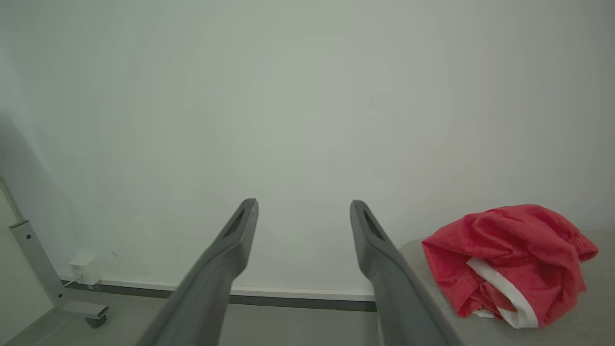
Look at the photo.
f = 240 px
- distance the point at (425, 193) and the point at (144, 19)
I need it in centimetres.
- Looks like 77.4 cm.
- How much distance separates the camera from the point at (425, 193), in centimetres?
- 55.4 cm.
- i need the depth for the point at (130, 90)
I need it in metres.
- It's roughly 0.590 m from the lens.
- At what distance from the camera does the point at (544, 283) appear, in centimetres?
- Roughly 23.5 cm from the viewpoint.
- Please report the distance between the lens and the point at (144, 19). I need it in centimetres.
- That's 52.2 cm.
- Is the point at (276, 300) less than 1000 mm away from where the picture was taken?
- Yes
